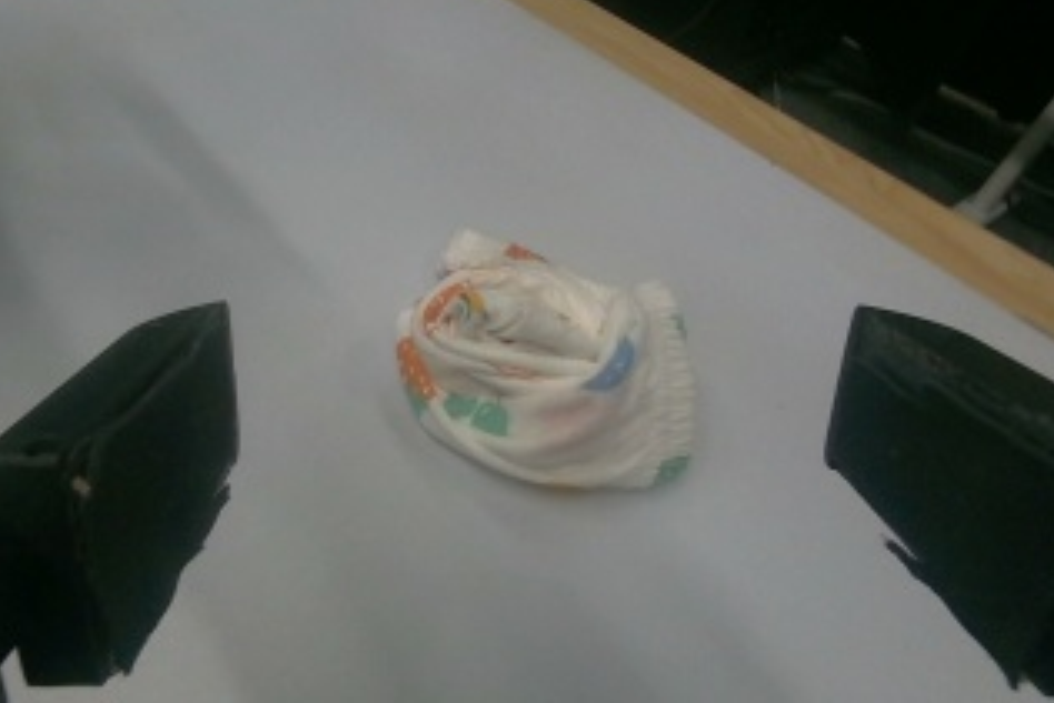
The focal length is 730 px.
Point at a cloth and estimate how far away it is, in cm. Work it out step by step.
Position in the image: (542, 354)
Edges: (519, 478), (576, 273)
Span in pixels = √((576 − 519)² + (478 − 273)²) = 213 px
True span ≈ 7.5 cm
Distance from the camera = focal length × true span ÷ span in pixels = 730 × 7.5 ÷ 213 = 25.7 cm
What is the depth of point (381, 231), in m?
0.326
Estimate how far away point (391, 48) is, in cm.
44.6
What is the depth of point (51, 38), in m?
0.404
